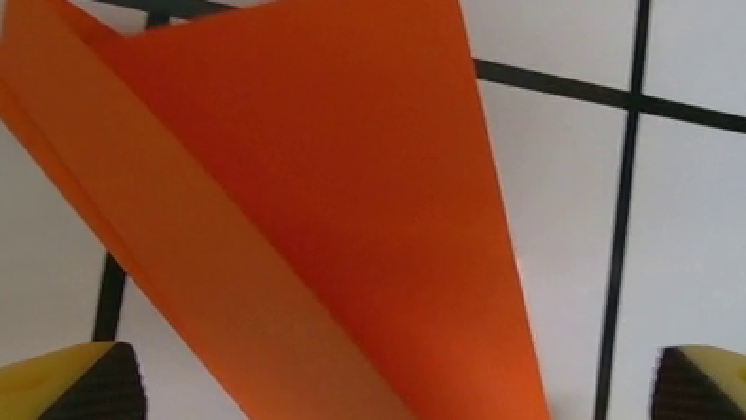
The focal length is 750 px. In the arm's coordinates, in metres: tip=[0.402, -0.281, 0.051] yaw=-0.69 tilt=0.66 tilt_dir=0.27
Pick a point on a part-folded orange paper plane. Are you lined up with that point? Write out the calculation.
Part-folded orange paper plane: at (279, 163)
Spot straight below the gripper: (298, 314)
Offset right in the image ≈ -0.007 m
Offset up in the image ≈ 0.027 m
Image right, in the arm's axes = (cos(yaw), sin(yaw)) = (cos(-0.69), sin(-0.69)) = (0.771, -0.637)
Image up, in the arm's axes = (-sin(yaw), cos(yaw)) = (0.637, 0.771)
Move = offset right · image right + offset up · image up = -0.007 · (0.771, -0.637) + 0.027 · (0.637, 0.771) = (0.012, 0.025) m
Goal = tip + move = (0.402, -0.281) + (0.012, 0.025) = (0.414, -0.256) m
Length of the move = √(0.012² + 0.025²) = 0.028 m
Lined up (within 0.02 m)? 0.028 ≥ 0.02, so no
